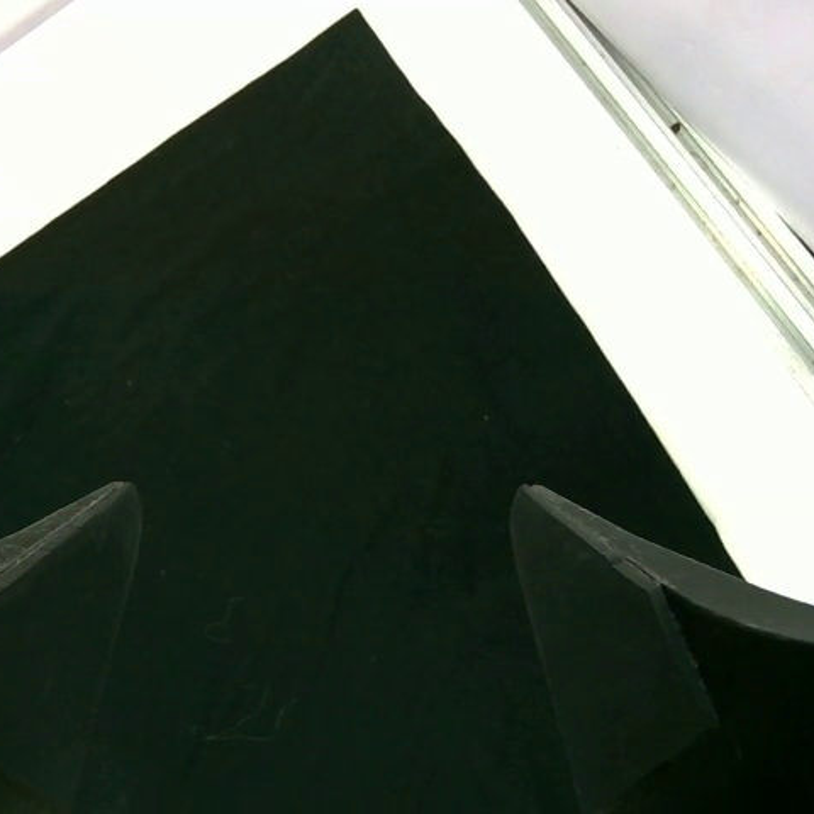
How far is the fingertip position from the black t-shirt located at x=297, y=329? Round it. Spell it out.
twenty-nine centimetres
